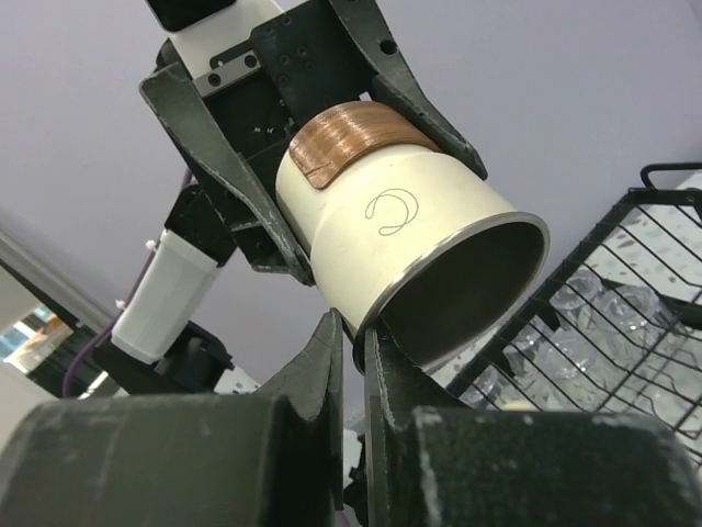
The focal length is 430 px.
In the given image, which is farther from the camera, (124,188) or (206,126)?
(124,188)

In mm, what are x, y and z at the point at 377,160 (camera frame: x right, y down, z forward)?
(6, -35, 137)

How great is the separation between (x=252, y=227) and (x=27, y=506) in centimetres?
18.3

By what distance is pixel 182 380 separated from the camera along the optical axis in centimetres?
46.1

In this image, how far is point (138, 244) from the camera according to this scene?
2.297 ft

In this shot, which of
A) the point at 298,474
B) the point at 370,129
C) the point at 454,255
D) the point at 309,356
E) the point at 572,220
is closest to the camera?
the point at 298,474

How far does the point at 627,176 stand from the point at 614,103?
12.8cm

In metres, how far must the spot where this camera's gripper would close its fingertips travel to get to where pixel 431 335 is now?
0.04

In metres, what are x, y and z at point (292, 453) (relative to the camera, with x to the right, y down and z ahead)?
(-0.007, 0.019, 0.043)

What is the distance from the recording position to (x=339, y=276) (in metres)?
0.13

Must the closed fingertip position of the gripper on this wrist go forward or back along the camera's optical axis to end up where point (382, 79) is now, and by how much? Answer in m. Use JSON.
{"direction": "forward", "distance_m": 0.036}

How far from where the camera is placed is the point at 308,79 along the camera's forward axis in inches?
8.32

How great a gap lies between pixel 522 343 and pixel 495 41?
0.44 metres

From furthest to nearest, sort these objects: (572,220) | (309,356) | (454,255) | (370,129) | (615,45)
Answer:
(572,220) > (615,45) > (454,255) > (370,129) > (309,356)

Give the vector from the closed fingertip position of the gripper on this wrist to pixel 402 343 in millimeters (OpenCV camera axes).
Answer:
(19, 12, 27)

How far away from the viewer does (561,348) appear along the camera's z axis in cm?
49.6

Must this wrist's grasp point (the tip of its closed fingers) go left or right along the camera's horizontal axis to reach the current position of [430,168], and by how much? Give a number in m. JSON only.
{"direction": "right", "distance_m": 0.023}

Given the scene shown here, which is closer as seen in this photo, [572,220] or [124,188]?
[124,188]

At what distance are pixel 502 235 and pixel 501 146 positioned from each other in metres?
0.60

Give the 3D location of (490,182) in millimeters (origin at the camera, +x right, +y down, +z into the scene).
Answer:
(219, -146, 719)

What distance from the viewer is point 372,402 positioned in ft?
0.26

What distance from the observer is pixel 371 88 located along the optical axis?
0.664 ft

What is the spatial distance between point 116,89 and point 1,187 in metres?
0.24

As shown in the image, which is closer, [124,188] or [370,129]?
[370,129]

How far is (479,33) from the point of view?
2.075 ft

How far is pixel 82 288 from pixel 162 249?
0.47m

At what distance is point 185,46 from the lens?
213mm
